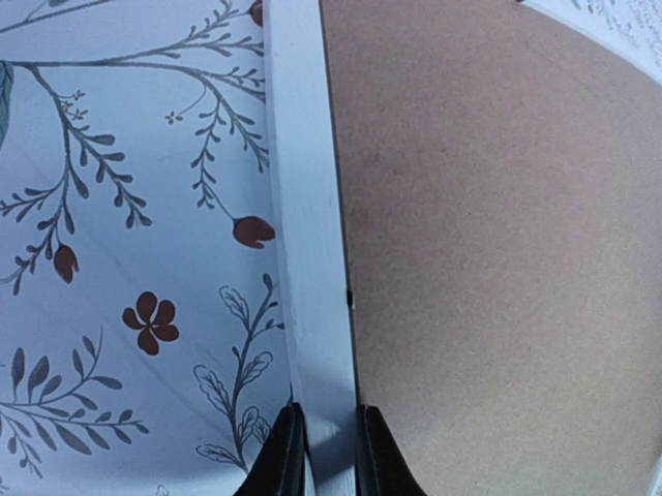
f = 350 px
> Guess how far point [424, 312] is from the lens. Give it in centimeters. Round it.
11 centimeters
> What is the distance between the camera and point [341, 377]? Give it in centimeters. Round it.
10 centimeters
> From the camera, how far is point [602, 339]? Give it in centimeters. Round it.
14 centimeters
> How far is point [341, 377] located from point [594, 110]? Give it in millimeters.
185 millimeters
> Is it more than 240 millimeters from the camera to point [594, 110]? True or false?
false
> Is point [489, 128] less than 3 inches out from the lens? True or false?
false
